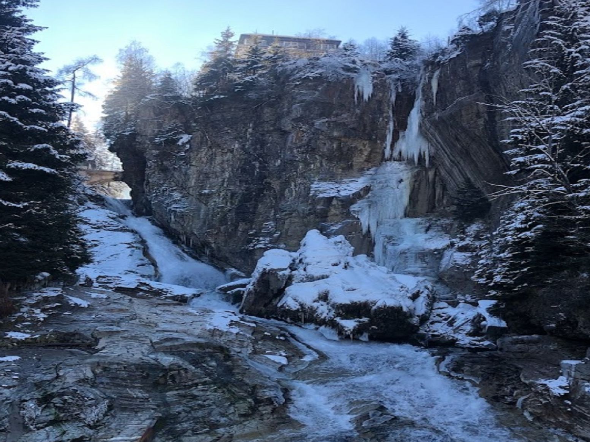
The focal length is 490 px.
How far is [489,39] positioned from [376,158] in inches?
313

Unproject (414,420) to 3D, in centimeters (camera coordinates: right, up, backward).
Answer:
(238, -398, -959)

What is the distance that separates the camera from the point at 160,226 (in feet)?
101

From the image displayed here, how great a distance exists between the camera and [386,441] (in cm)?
846

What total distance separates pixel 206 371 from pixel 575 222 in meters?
9.59

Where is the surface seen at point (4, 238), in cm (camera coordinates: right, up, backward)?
(-793, -49, -1332)

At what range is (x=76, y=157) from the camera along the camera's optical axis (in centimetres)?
1546

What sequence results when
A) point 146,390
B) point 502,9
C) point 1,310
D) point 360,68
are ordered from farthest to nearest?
point 360,68 > point 502,9 > point 1,310 > point 146,390

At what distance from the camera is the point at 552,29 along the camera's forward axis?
18108 millimetres

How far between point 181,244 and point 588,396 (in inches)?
948

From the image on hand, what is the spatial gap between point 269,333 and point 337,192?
513 inches

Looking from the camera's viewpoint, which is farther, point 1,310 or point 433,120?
point 433,120

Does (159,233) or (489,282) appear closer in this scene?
(489,282)

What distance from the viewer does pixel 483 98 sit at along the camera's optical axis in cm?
2218

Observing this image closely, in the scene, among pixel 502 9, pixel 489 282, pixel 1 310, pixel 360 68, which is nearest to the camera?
pixel 1 310

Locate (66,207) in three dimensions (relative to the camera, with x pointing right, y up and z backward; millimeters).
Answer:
(-7177, 422, -15397)

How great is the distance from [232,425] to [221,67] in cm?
2603

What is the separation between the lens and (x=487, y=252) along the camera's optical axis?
2020 centimetres

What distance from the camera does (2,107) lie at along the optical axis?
14.4 m

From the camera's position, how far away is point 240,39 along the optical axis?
51811 mm

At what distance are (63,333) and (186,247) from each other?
17666mm

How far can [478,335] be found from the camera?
52.9ft

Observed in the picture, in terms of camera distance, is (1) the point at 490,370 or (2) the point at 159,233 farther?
(2) the point at 159,233
